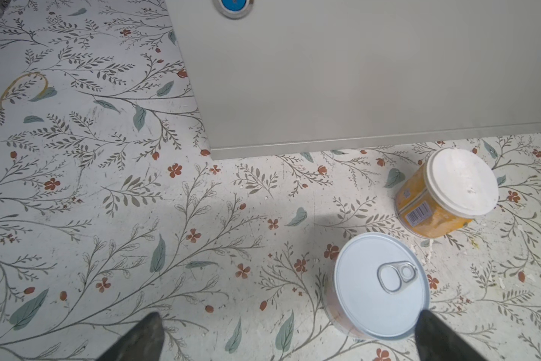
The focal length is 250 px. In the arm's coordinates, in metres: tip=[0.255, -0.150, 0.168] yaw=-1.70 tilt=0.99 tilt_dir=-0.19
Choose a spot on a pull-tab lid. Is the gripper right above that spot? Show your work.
Pull-tab lid: pixel (381, 283)
Where the gripper would land: (271, 334)
Error right in the image ≈ 0.083 m
Error up in the image ≈ 0.030 m
Image right, in the arm's axes = (cos(yaw), sin(yaw)) = (cos(-1.70), sin(-1.70)) = (-0.129, -0.992)
Image up, in the arm's axes = (-sin(yaw), cos(yaw)) = (0.992, -0.129)
Move = error right × image right + error up × image up = 0.083 × (-0.129, -0.992) + 0.030 × (0.992, -0.129) = (0.019, -0.086) m
Goal = tip + move = (0.255, -0.150) + (0.019, -0.086) = (0.274, -0.236) m
Distance to move = √(0.019² + (-0.086)²) = 0.088 m
Lined up (within 0.02 m)? 0.088 ≥ 0.02, so no
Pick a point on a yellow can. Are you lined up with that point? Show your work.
Yellow can: pixel (449, 193)
Where the gripper would land: (271, 334)
Error right in the image ≈ 0.152 m
Error up in the image ≈ 0.097 m
Image right, in the arm's axes = (cos(yaw), sin(yaw)) = (cos(-1.70), sin(-1.70)) = (-0.129, -0.992)
Image up, in the arm's axes = (-sin(yaw), cos(yaw)) = (0.992, -0.129)
Move = error right × image right + error up × image up = 0.152 × (-0.129, -0.992) + 0.097 × (0.992, -0.129) = (0.077, -0.163) m
Goal = tip + move = (0.255, -0.150) + (0.077, -0.163) = (0.332, -0.313) m
Distance to move = √(0.077² + (-0.163)²) = 0.180 m
Lined up (within 0.02 m)? 0.180 ≥ 0.02, so no
